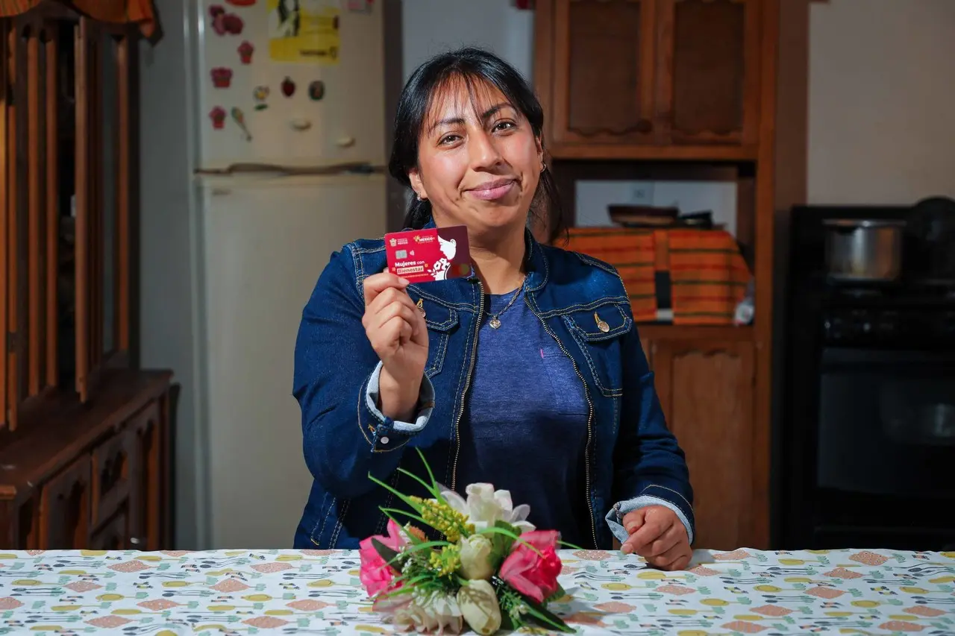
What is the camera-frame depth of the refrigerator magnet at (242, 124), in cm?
334.0
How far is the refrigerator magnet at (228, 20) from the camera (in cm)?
331.6
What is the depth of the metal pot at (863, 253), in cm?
341.0
